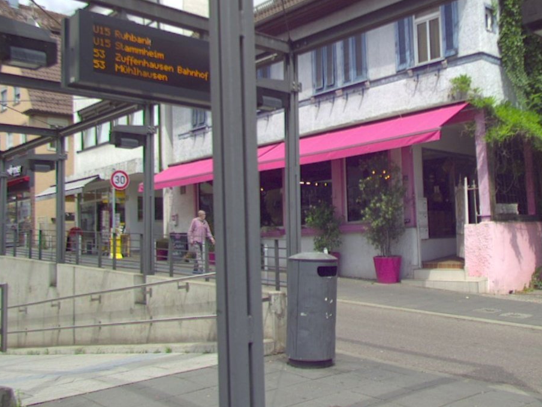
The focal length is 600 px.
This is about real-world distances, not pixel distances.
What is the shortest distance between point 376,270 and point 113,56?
415 inches

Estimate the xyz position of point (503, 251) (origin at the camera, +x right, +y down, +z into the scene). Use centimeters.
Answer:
(488, 97, 1206)

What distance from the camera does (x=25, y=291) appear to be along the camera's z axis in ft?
37.9

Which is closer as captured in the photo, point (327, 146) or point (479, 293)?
point (479, 293)

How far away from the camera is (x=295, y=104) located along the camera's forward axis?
20.5ft

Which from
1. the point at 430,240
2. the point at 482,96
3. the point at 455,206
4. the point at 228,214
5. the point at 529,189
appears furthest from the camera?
the point at 228,214

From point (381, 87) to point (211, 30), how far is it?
1280 centimetres

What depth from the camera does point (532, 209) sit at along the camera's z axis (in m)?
13.0

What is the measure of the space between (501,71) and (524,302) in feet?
17.1

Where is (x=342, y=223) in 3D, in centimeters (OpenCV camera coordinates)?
(182, 49, 1496)

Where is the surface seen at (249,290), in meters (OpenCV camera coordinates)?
(-0.42, 1.75, 12.58)

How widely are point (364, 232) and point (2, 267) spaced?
773cm

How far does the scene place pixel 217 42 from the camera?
2.00m

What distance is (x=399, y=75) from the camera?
1384 cm

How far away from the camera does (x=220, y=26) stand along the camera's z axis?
2047mm

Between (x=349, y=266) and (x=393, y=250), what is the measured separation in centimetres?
149

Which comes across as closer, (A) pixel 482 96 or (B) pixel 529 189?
(A) pixel 482 96

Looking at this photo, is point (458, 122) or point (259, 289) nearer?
point (259, 289)

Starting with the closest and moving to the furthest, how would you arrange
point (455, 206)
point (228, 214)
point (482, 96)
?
1. point (482, 96)
2. point (455, 206)
3. point (228, 214)

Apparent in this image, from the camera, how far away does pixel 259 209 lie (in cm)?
1811

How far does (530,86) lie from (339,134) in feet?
14.8

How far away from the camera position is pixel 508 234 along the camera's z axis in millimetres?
12264

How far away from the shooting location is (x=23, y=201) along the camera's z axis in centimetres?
3271
